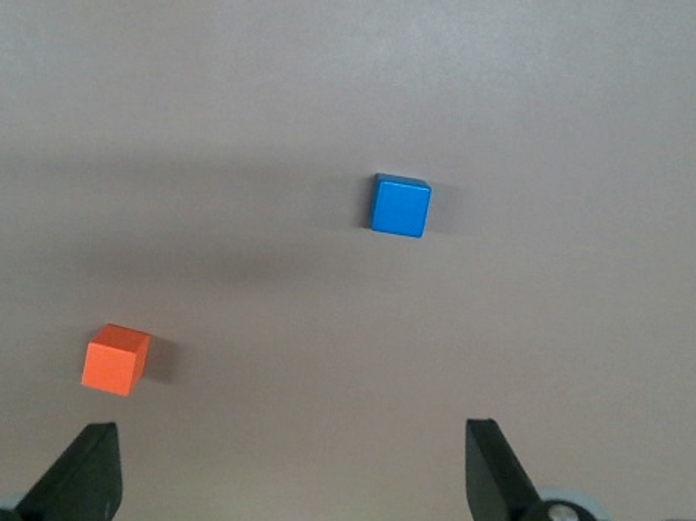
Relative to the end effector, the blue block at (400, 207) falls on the right.
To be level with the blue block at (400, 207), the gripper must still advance 40 centimetres.
